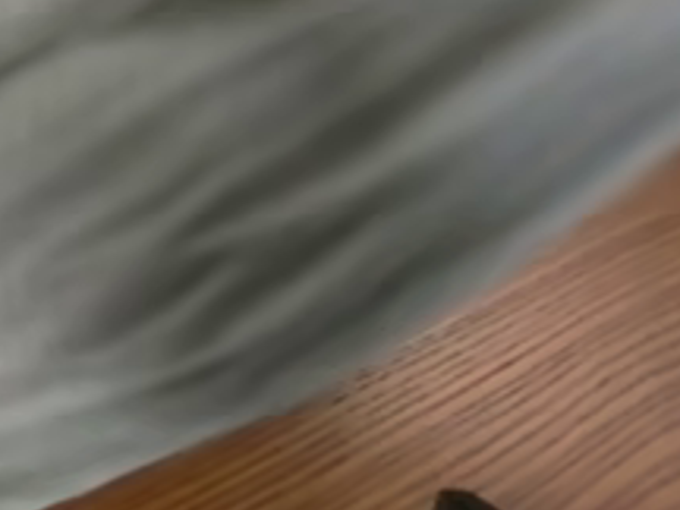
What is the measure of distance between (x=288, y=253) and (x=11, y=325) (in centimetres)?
9.5

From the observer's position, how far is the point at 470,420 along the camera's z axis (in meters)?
0.40

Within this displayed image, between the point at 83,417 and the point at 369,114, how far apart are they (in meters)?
0.13

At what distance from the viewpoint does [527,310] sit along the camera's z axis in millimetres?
407

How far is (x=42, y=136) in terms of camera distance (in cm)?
26.8

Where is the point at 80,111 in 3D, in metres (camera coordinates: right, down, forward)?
(-0.071, -0.039, 0.273)

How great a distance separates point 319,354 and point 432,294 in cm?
5.0

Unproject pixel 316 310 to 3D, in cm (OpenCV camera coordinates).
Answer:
(-0.9, 1.8, 34.4)

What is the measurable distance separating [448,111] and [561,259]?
0.09 meters

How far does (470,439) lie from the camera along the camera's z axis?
404 millimetres

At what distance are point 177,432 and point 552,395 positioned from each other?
0.17 metres

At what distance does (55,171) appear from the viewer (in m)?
0.27

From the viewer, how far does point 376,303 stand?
359 mm

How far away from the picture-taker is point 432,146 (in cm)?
35.9

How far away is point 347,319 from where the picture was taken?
1.159 ft

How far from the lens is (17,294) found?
0.27 m

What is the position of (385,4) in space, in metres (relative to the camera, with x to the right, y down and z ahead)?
(0.013, -0.080, 0.333)

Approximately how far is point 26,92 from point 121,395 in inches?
3.79
